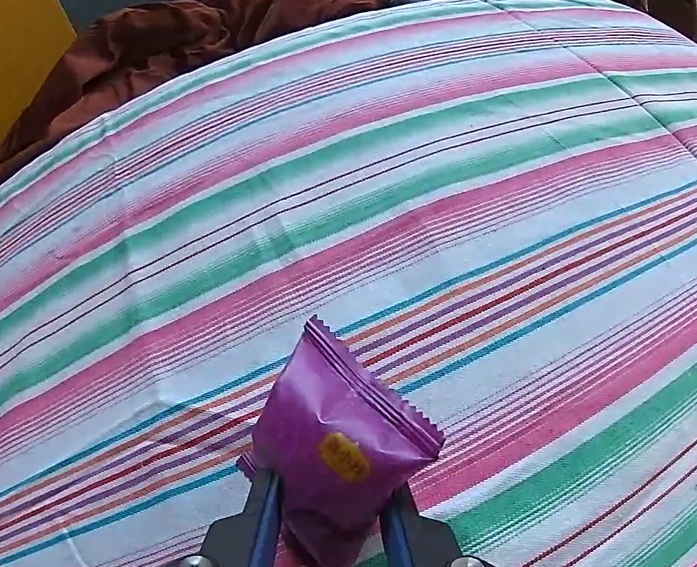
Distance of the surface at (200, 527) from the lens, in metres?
0.126 metres
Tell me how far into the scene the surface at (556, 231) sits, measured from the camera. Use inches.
7.0 inches
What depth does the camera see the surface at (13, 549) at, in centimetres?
12.0 centimetres
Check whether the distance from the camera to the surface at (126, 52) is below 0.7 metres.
yes
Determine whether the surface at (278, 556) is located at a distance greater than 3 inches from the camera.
yes
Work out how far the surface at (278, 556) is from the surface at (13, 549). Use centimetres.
12.4 centimetres
